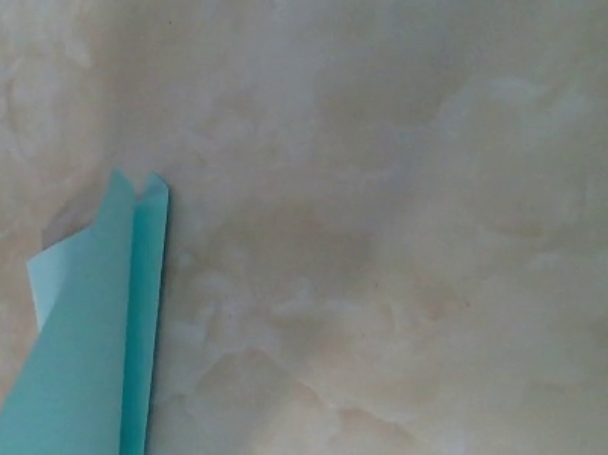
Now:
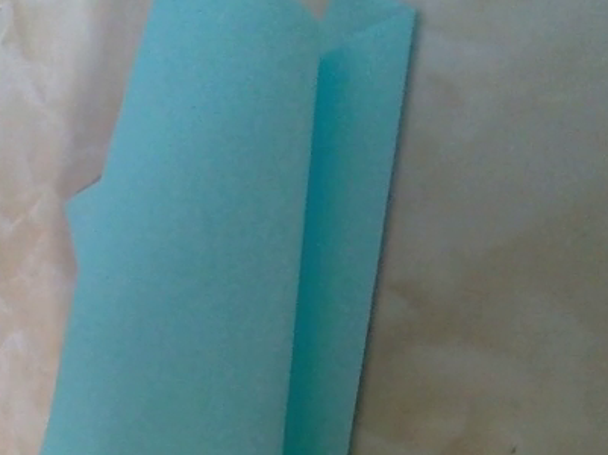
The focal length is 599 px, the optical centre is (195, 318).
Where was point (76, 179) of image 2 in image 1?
[42, 204]
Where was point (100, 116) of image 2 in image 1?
[56, 167]
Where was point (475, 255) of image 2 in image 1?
[213, 230]
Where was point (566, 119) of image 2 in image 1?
[237, 171]
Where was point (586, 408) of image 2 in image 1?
[250, 291]
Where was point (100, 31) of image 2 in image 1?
[57, 120]
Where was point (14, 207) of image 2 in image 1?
[3, 222]
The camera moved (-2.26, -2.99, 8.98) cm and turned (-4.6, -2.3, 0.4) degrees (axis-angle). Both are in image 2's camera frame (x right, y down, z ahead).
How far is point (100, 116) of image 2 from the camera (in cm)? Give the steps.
Match in image 1: (56, 167)
Lens distortion: small
Corrected for the turn = (56, 167) rotated by (4.6, 2.3, -0.4) degrees = (77, 117)
Parallax in x = 77 - 100 = -23 px
Pixels from centre = 77 - 195 = -118 px
Depth = (focal length * move right - pixels from centre * move ahead) / parallax = (599 * (-2.26) - (-118) * 8.98) / (-23) = (-1353.74 - (-1059.64)) / (-23) = -294.1 / (-23) = 12.8 cm
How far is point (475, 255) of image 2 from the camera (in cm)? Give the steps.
Match in image 1: (213, 230)
Lens distortion: small
Corrected for the turn = (213, 230) rotated by (4.6, 2.3, -0.4) degrees = (237, 180)
Parallax in x = 237 - 475 = -238 px
Pixels from centre = 237 - 195 = 42 px
Depth = (focal length * move right - pixels from centre * move ahead) / parallax = (599 * (-2.26) - 42 * 8.98) / (-238) = (-1353.74 - 377.16) / (-238) = -1730.9 / (-238) = 7.3 cm
